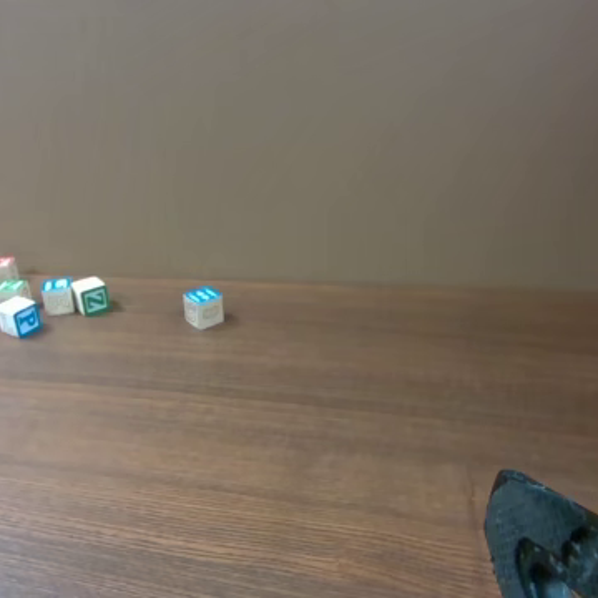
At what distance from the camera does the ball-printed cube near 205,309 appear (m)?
0.532
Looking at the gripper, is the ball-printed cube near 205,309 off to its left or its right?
left
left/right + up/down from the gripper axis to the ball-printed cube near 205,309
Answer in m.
left: 0.025 / down: 0.161
